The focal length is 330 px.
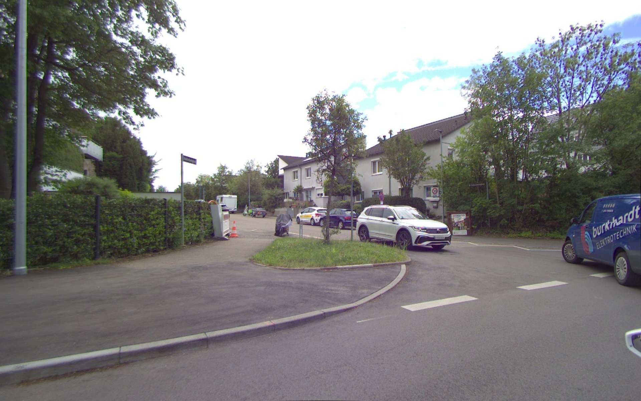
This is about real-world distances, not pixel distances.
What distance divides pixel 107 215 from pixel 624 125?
78.5ft

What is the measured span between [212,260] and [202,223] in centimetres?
536

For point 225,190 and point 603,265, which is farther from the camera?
point 225,190

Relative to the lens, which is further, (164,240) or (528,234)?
(528,234)

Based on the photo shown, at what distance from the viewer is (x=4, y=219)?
6.22 m

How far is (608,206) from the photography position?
771 cm

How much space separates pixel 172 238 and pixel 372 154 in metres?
23.9

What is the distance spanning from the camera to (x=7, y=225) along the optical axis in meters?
6.22

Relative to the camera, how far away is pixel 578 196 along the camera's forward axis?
1705cm

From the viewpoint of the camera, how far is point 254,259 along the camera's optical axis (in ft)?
27.0

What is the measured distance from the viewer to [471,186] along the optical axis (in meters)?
20.7

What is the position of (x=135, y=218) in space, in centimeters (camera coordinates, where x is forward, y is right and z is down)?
(877, -499, 39)

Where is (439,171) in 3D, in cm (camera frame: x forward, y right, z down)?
(2058, 733, -186)

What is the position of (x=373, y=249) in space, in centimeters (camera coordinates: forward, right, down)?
(968, 150, 132)

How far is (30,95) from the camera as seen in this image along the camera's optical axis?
11463 millimetres

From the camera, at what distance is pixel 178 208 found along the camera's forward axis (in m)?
11.0

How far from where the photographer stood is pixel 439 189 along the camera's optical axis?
2102cm

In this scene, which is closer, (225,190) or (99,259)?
(99,259)

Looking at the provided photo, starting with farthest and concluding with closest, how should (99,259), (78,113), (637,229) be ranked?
(78,113) → (99,259) → (637,229)

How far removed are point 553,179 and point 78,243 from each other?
2175 centimetres

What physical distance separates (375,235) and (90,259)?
9.82 m

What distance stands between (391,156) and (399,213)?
10.1 meters

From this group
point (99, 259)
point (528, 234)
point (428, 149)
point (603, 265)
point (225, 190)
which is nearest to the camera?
point (99, 259)
